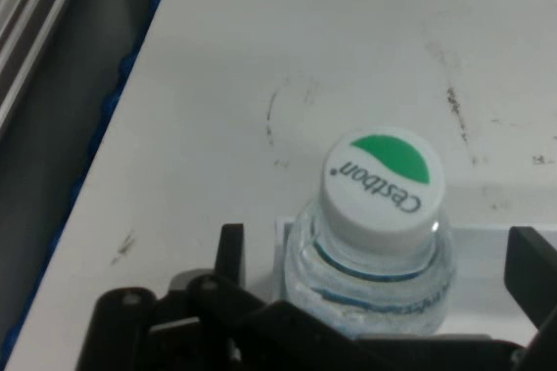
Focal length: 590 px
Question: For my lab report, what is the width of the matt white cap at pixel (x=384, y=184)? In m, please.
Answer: 0.030 meters

